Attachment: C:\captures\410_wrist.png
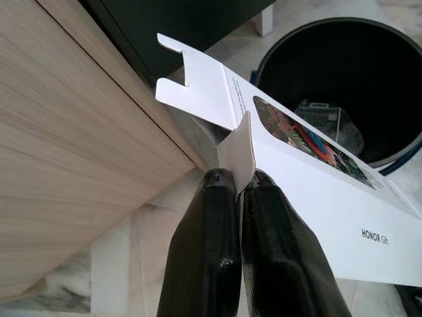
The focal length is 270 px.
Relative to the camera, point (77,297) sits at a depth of 0.718 m.
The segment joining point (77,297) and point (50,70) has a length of 0.695 m.
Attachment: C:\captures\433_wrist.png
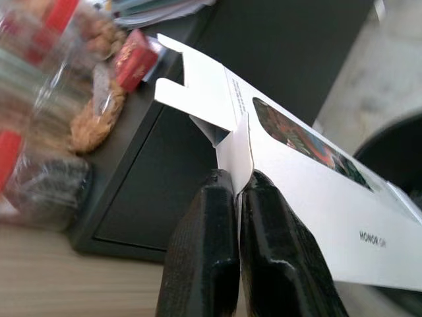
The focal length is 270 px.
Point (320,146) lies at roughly 0.178 m from the camera.
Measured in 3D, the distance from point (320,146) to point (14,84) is 0.337 m.
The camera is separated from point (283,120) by 0.159 m.
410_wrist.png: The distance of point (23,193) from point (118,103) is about 0.185 m.
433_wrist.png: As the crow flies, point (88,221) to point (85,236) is 0.021 m.
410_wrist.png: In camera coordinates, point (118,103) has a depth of 0.329 m.
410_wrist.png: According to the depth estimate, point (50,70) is 0.245 m from the camera.
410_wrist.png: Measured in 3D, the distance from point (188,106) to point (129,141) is 0.319 m.
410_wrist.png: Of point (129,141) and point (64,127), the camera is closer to point (64,127).
